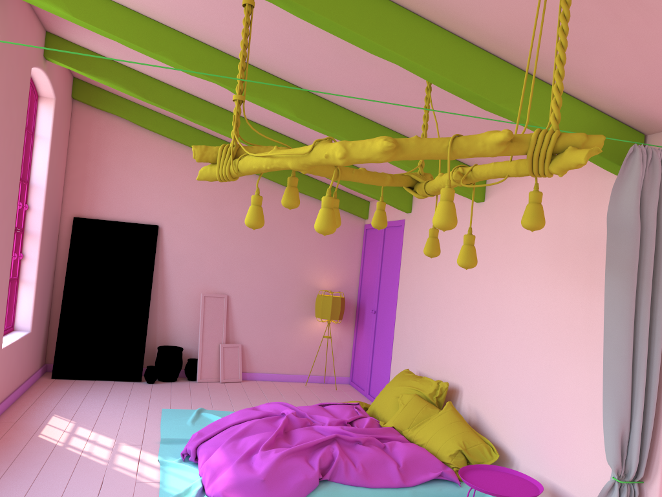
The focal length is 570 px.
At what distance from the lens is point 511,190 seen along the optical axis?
522cm

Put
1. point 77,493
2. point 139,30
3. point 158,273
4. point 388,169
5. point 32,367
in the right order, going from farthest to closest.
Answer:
point 158,273, point 32,367, point 388,169, point 139,30, point 77,493

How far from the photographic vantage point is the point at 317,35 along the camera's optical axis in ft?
13.2

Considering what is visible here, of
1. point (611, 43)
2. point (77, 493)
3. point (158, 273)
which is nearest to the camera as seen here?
point (611, 43)

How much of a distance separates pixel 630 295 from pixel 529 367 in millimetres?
1475

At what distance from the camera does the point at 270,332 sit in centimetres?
886

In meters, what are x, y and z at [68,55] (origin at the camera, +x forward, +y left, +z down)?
(6.34, 2.91, -2.21)

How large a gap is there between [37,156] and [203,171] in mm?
4974

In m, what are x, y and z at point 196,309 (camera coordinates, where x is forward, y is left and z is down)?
(8.56, 2.01, 0.80)

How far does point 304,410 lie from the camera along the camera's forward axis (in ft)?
19.1

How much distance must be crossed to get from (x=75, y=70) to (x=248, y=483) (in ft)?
16.0

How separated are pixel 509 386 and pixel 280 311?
458 cm

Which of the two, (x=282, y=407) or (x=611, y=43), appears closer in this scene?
(x=611, y=43)

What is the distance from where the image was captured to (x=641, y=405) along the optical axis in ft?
11.2

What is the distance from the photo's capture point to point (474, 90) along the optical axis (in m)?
3.41

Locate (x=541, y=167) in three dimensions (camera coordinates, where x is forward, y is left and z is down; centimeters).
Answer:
(234, -86, -36)

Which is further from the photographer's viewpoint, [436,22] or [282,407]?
[282,407]

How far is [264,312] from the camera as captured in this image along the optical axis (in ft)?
29.0

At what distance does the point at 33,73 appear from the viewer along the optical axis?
649 cm

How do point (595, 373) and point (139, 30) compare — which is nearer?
point (595, 373)

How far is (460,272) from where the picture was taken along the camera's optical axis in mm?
6002

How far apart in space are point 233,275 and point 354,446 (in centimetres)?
447

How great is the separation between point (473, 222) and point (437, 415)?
1945mm
